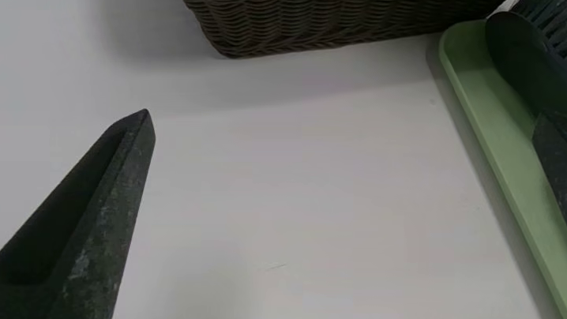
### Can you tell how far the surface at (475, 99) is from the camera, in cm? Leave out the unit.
36.3

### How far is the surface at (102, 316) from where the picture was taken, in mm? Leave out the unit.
88

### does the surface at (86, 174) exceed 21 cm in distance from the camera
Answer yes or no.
no

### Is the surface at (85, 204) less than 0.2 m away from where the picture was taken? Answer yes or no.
yes

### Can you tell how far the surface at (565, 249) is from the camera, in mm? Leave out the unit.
296

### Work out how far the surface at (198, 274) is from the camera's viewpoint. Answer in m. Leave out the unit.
0.292

